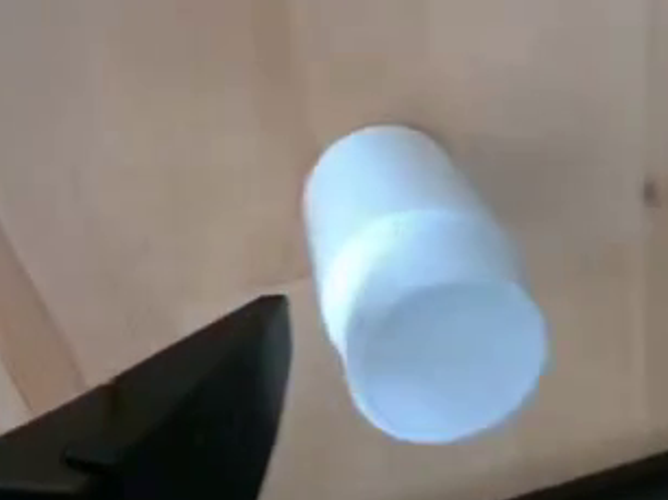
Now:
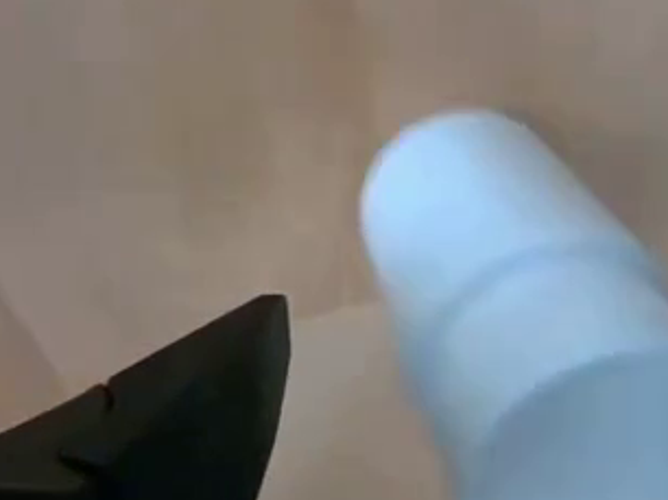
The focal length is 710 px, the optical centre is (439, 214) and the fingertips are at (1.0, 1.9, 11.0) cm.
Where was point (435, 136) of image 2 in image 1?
[353, 146]
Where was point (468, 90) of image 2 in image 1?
[384, 110]
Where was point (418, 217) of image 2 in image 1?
[336, 206]
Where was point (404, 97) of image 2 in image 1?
[334, 117]
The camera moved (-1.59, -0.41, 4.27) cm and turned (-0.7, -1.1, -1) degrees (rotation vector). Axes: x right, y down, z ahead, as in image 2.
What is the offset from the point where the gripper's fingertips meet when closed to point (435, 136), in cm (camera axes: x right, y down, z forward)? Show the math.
Match in image 1: (353, 146)
Lens distortion: small
With the camera's turn undone = (353, 146) rotated by (0.7, 1.1, 1) degrees = (368, 136)
Disparity in x = 368 − 435 = -67 px
Pixels from centre = 368 − 439 = -71 px
Depth = (focal length × move right − pixels from centre × move ahead) ÷ disparity = (710 × (-1.59) − (-71) × 4.27) ÷ (-67) = (-1128.9 − (-303.17)) ÷ (-67) = -825.73 ÷ (-67) = 12.3 cm
Right of the camera = (x − centre x) × depth ÷ focal length = (435 − 439) × 12.3 ÷ 710 = -0.1 cm
Down from the camera = (y − centre y) × depth ÷ focal length = (136 − 214) × 12.3 ÷ 710 = -1.4 cm
Offset = (right, down, depth) − fingertips = (-0.1, -1.4, 12.3) − (1.0, 1.9, 11.0) = (-1.1, -3.3, 1.3) cm
Would closing now pinch that exact spot? no
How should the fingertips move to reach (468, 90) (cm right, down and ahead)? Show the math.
Match in image 1: (384, 110)
Lens distortion: small
With the camera's turn undone = (384, 110) rotated by (0.7, 1.1, 1) degrees = (400, 100)
Disparity in x = 400 − 468 = -68 px
Pixels from centre = 400 − 439 = -39 px
Depth = (focal length × move right − pixels from centre × move ahead) ÷ disparity = (710 × (-1.59) − (-39) × 4.27) ÷ (-68) = (-1128.9 − (-166.53)) ÷ (-68) = -962.37 ÷ (-68) = 14.2 cm
Right of the camera = (x − centre x) × depth ÷ focal length = (468 − 439) × 14.2 ÷ 710 = 0.6 cm
Down from the camera = (y − centre y) × depth ÷ focal length = (90 − 214) × 14.2 ÷ 710 = -2.5 cm
Offset = (right, down, depth) − fingertips = (0.6, -2.5, 14.2) − (1.0, 1.9, 11.0) = (-0.4, -4.4, 3.2) cm
Would closing now pinch that exact spot? no
